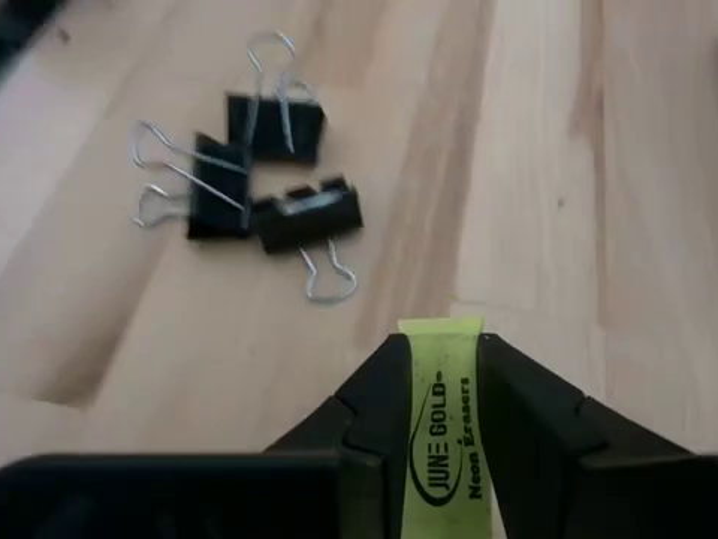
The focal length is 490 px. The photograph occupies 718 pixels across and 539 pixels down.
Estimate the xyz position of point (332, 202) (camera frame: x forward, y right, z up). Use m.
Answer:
(0.151, -0.008, 0.021)

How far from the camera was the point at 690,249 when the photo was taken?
0.489 ft

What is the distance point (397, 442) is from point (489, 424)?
0.022 meters

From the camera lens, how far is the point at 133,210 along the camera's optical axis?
0.536ft

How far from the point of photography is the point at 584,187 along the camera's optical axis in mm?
161

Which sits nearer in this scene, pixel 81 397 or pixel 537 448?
pixel 537 448

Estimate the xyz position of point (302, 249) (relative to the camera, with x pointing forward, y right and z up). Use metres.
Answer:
(0.154, -0.017, 0.006)

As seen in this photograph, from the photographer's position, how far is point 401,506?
82mm

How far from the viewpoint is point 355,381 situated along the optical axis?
81 millimetres

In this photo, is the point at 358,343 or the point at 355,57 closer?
the point at 358,343

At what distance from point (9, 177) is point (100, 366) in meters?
0.081

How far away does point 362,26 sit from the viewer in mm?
202

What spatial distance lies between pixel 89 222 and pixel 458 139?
0.128 meters

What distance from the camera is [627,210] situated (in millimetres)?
157

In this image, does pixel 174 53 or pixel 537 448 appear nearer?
pixel 537 448

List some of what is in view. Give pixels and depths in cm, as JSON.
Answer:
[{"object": "yellow eraser", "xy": [442, 427], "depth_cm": 9.2}]

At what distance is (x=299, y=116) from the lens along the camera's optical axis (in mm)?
167

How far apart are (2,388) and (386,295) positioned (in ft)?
0.359
